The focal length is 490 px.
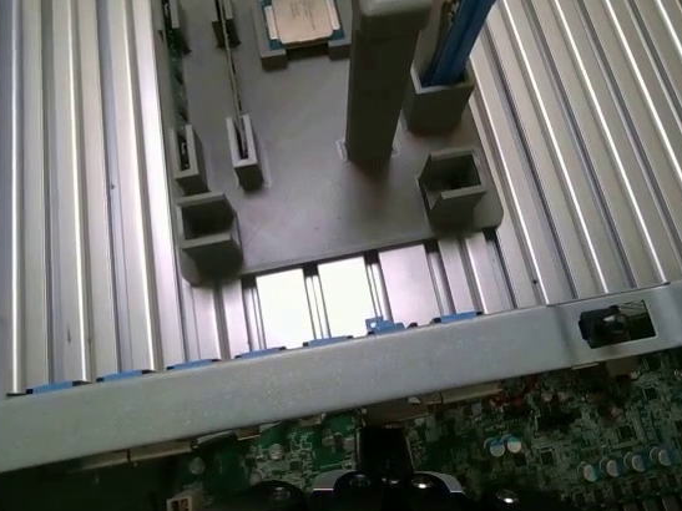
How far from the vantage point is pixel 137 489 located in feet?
0.73

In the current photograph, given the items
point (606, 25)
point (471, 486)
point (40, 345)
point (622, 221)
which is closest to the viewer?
point (471, 486)

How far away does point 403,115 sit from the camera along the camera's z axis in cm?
33.6

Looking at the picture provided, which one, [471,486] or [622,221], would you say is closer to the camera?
[471,486]

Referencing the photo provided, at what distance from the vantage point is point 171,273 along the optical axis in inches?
12.15

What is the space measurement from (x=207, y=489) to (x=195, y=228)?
144 millimetres

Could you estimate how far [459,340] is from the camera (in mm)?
125

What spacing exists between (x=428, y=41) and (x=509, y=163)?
0.333ft

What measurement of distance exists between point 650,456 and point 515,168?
7.43 inches

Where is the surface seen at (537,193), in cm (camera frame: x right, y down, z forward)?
(13.2, -4.2, 32.9)

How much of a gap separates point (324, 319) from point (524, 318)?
187mm

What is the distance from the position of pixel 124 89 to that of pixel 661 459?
407 mm

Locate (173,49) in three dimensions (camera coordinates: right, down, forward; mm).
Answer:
(-115, -142, 336)

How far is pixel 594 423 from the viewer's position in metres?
0.27

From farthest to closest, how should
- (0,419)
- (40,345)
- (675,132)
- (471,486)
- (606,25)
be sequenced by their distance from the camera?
(606,25) → (675,132) → (40,345) → (471,486) → (0,419)

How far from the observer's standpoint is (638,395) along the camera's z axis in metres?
0.27

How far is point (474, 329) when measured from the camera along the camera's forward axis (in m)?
0.13

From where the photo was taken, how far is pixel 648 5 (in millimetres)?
378

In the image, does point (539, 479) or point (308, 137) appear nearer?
point (539, 479)

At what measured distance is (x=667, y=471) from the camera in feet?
0.84

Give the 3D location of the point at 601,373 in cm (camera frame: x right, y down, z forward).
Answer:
(14.6, 6.6, 27.2)

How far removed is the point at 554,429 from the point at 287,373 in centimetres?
20.2

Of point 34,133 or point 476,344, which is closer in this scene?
point 476,344
